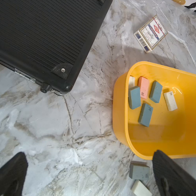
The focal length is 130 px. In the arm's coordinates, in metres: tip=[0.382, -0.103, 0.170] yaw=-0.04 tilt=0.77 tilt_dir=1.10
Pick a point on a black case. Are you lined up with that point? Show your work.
Black case: pixel (5, 22)
Spot straight below the gripper: (56, 131)
Gap right in the image ≈ -0.085 m
Gap up in the image ≈ 0.144 m
Image right, in the arm's axes = (cos(yaw), sin(yaw)) = (cos(-0.04), sin(-0.04)) = (0.999, -0.040)
Image up, in the arm's axes = (-sin(yaw), cos(yaw)) = (0.040, 0.999)
Move = gap right × image right + gap up × image up = -0.085 × (0.999, -0.040) + 0.144 × (0.040, 0.999) = (-0.079, 0.147) m
Target = tip + move = (0.382, -0.103) + (-0.079, 0.147) = (0.303, 0.044) m
Distance to move = √((-0.079)² + 0.147²) = 0.167 m
Lined up (within 0.02 m)? 0.167 ≥ 0.02, so no
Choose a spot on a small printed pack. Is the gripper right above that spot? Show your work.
Small printed pack: pixel (151, 32)
Spot straight below the gripper: (56, 131)
Gap right in the image ≈ 0.221 m
Gap up in the image ≈ 0.216 m
Image right, in the arm's axes = (cos(yaw), sin(yaw)) = (cos(-0.04), sin(-0.04)) = (0.999, -0.040)
Image up, in the arm's axes = (-sin(yaw), cos(yaw)) = (0.040, 0.999)
Move = gap right × image right + gap up × image up = 0.221 × (0.999, -0.040) + 0.216 × (0.040, 0.999) = (0.229, 0.207) m
Target = tip + move = (0.382, -0.103) + (0.229, 0.207) = (0.611, 0.104) m
Distance to move = √(0.229² + 0.207²) = 0.309 m
Lined up (within 0.02 m)? 0.309 ≥ 0.02, so no
